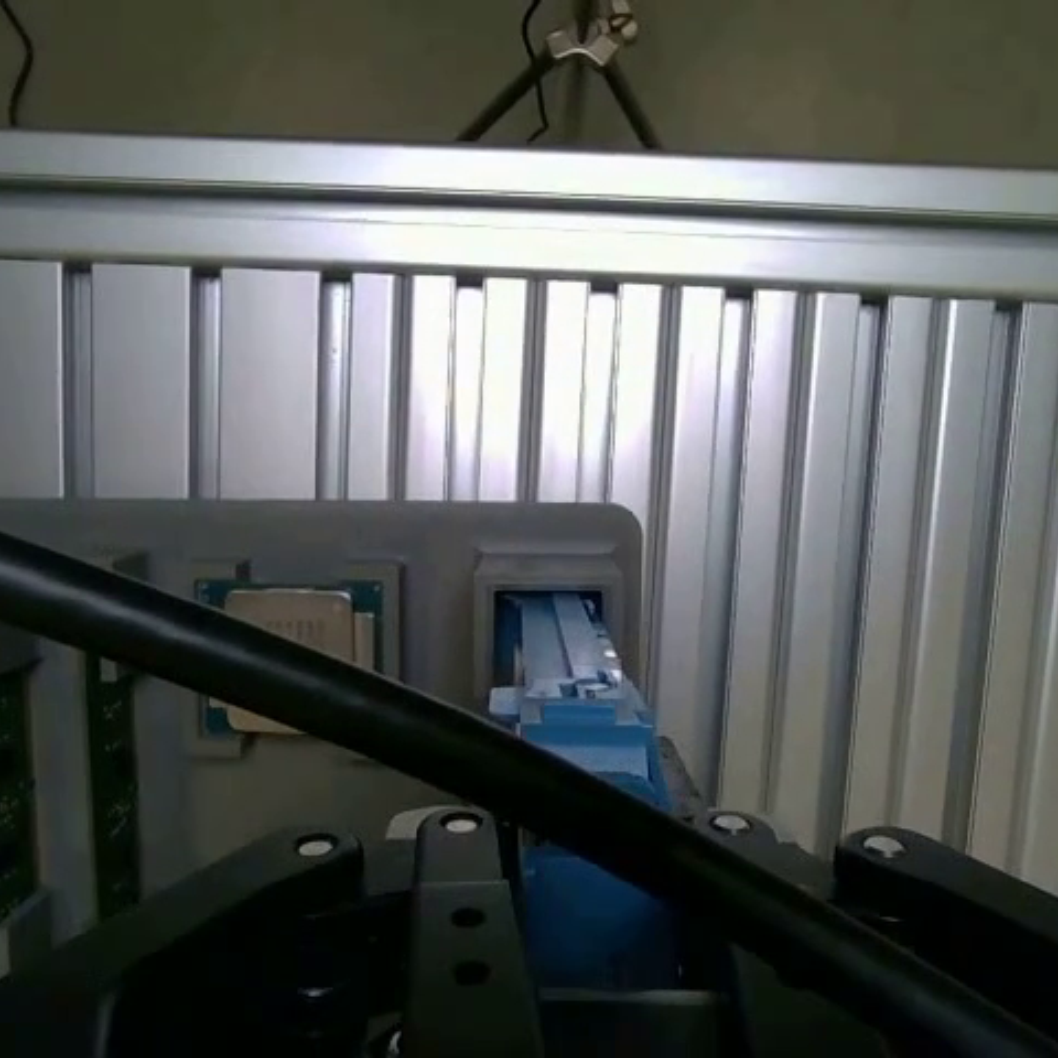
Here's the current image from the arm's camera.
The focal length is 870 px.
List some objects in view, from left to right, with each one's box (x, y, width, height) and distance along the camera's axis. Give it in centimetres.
green RAM module: [84, 655, 57, 264]; 25.3 cm
black tripod: [456, 0, 205, 150]; 68.0 cm

